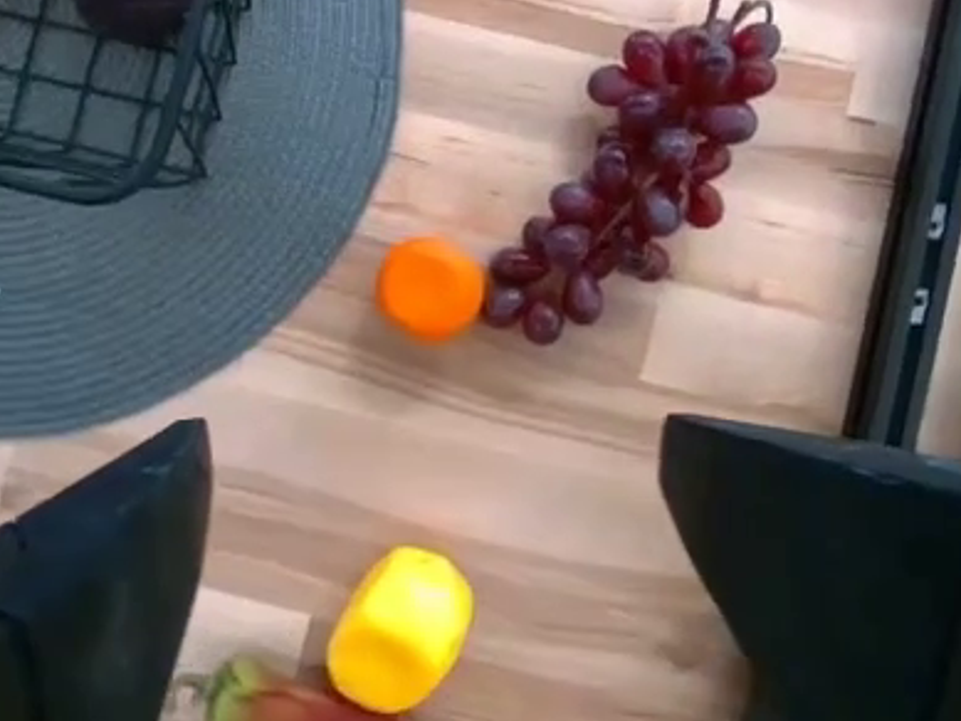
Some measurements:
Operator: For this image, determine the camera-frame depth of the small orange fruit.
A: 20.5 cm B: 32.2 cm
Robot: B
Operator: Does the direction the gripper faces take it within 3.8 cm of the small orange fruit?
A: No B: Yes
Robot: A
